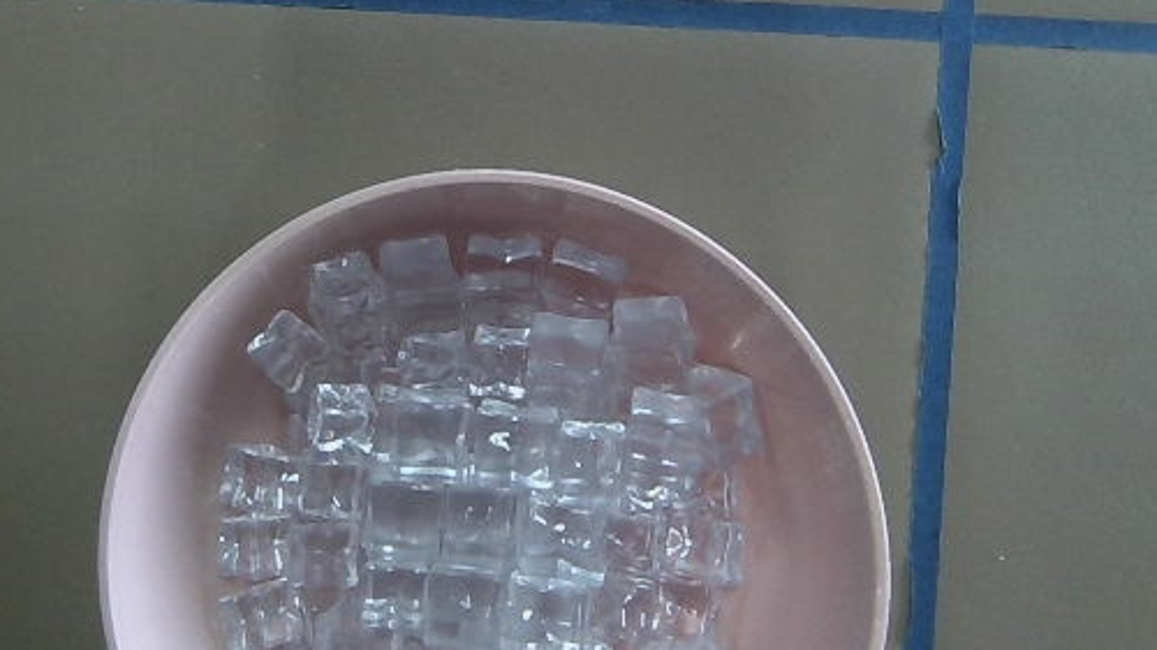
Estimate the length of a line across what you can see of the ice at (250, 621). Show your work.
Real size ≈ 2.6 cm
Endpoints: (220, 628), (304, 611)
Size in pixels = √((304 - 220)² + (628 - 611)²) = 86 px
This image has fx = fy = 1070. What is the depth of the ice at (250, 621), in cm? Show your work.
Distance from the camera = focal length · real size / size in pixels = 1070 · 2.6 / 86 = 32.3 cm
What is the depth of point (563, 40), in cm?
37.4
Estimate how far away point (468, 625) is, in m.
0.319
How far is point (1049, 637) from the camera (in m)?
0.356
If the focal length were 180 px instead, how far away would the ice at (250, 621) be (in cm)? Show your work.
Distance from the camera = focal length · real size / size in pixels = 180 · 2.6 / 86 = 5.4 cm
